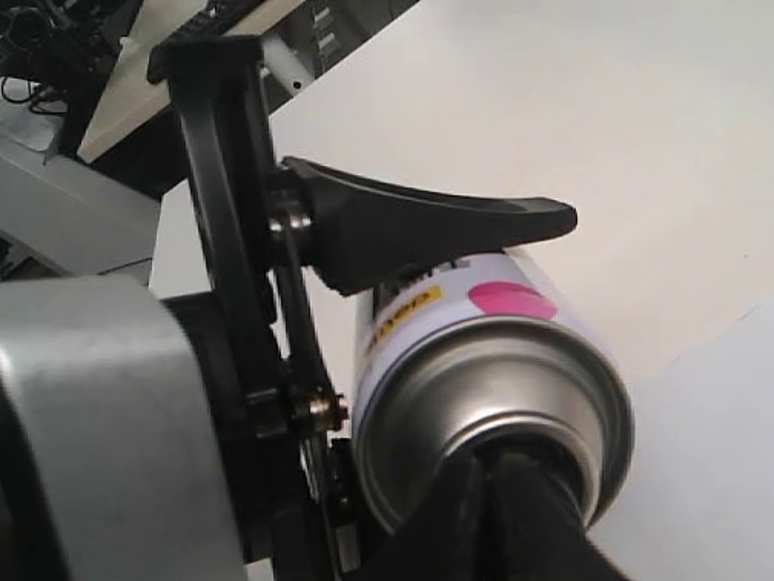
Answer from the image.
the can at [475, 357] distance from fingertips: 4.1 cm
